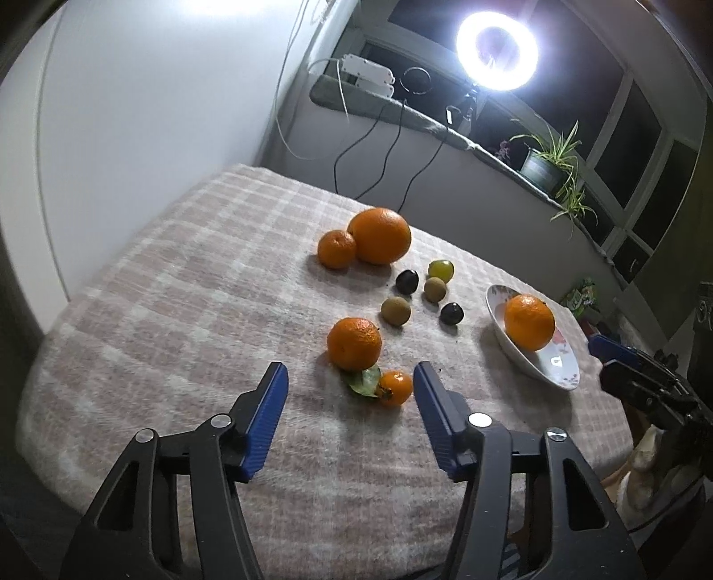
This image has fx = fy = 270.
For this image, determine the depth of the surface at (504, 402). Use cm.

22.1 cm

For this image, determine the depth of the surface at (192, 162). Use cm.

27.9 cm

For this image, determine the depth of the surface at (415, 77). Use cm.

105.0 cm

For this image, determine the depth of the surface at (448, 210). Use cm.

70.9 cm

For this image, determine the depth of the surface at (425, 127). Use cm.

56.3 cm

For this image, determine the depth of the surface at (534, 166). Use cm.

66.4 cm

